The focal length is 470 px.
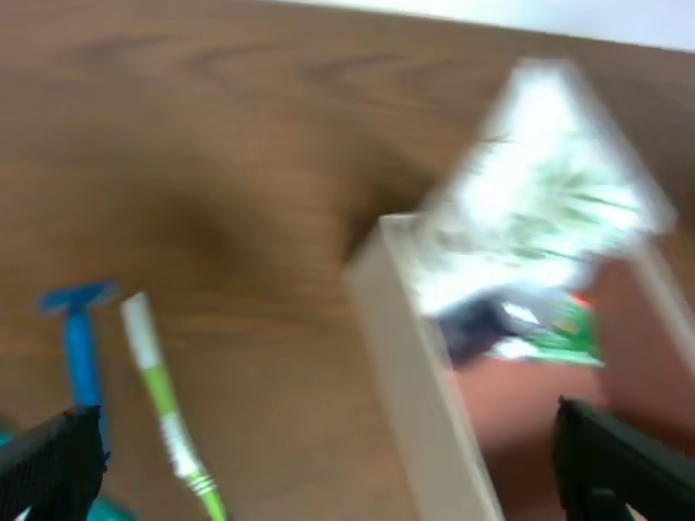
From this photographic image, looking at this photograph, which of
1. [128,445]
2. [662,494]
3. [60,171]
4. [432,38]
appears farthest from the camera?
[432,38]

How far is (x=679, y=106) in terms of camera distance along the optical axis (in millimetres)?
609

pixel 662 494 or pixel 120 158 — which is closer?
pixel 662 494

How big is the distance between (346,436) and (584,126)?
232mm

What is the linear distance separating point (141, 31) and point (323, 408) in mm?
358

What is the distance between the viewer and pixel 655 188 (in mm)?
524

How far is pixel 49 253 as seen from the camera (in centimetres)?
30.3

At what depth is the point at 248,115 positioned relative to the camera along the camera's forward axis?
401 millimetres

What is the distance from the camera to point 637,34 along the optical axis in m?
0.624

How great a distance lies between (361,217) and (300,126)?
100 millimetres

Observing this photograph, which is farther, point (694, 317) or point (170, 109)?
point (694, 317)

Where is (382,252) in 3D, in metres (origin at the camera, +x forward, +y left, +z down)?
(0.295, -0.021, -0.005)

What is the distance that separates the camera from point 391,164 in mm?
427

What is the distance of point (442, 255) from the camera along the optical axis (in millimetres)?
255

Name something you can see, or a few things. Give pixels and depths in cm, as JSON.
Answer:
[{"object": "toothbrush", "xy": [165, 426], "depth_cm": 28.2}]

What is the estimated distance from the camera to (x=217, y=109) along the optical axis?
1.295ft

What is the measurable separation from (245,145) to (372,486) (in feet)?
0.906

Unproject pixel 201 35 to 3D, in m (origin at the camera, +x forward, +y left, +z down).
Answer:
(0.423, 0.134, -0.207)
